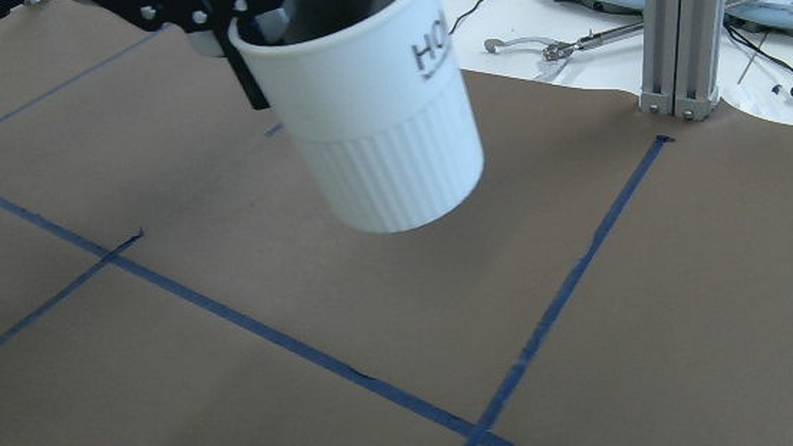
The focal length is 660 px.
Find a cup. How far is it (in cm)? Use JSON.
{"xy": [362, 85], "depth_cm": 28.4}
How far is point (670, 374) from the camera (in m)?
0.429
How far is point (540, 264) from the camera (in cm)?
52.2
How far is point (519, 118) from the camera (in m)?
0.684
